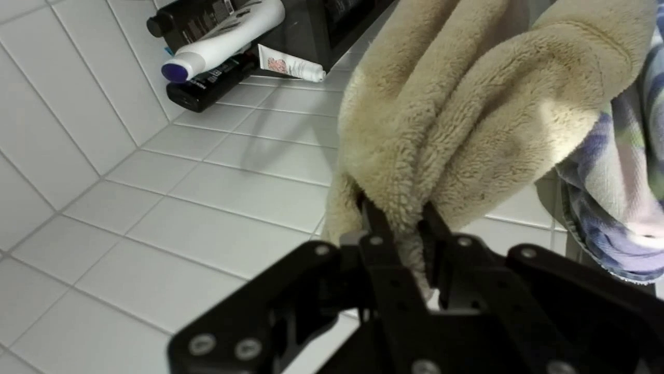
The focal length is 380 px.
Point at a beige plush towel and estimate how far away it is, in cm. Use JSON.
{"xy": [469, 109], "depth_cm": 15.3}
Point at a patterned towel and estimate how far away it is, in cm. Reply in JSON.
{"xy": [612, 172], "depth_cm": 29.0}
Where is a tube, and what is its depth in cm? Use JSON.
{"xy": [280, 63], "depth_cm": 67.3}
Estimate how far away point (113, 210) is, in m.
0.519
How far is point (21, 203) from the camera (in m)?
0.485
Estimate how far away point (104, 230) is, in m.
0.493
